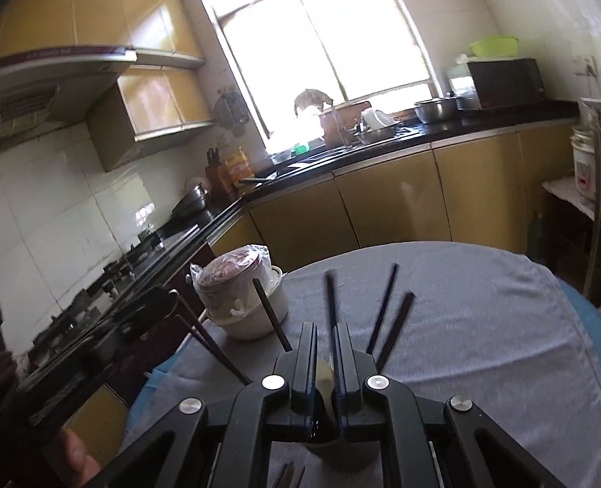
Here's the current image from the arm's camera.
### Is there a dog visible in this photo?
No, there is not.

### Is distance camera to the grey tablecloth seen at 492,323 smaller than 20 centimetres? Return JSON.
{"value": false}

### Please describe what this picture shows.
The picture shows a kitchen with yellowish cabinets, a dark countertop beneath a bright window, and a cloth-covered table holding a dark container of upright sticks, with black gripper parts in the foreground.

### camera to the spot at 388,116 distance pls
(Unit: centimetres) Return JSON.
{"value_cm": 117.9}

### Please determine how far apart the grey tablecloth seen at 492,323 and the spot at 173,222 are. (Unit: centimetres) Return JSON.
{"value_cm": 150.2}

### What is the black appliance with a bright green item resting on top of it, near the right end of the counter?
It appears to be a microwave or a similar countertop oven.

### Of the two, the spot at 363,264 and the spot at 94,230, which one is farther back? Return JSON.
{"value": "spot at 94,230"}

